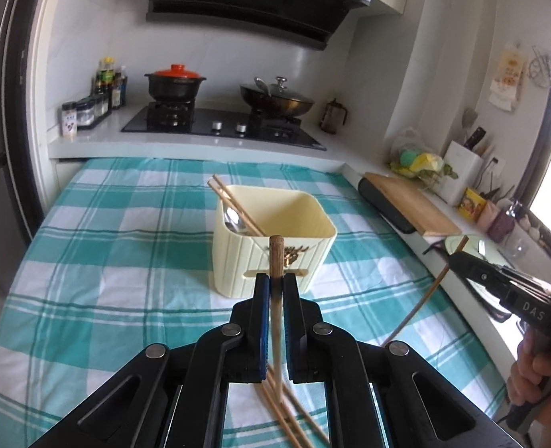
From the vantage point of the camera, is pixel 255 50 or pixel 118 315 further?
pixel 255 50

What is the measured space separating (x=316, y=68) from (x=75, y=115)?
116.3cm

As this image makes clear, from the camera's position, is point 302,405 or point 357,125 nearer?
point 302,405

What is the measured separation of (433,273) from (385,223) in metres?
0.23

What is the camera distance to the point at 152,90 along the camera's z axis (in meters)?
0.74

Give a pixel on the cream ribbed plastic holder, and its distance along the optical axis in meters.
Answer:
(255, 259), 0.315 meters

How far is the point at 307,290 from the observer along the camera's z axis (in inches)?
15.67

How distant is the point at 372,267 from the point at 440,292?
19.5cm

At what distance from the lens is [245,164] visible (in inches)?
29.48

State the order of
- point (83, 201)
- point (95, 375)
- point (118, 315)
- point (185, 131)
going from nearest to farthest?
1. point (95, 375)
2. point (118, 315)
3. point (83, 201)
4. point (185, 131)

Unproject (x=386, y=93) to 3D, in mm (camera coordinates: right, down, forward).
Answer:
(492, -570, 894)

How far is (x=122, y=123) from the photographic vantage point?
713mm

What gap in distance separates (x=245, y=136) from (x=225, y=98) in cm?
47.5

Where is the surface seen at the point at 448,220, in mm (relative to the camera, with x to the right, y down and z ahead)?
(544, -8, 638)

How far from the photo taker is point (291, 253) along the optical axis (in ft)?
1.06

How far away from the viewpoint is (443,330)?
0.38 meters

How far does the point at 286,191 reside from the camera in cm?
41.6

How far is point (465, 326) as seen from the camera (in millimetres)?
388
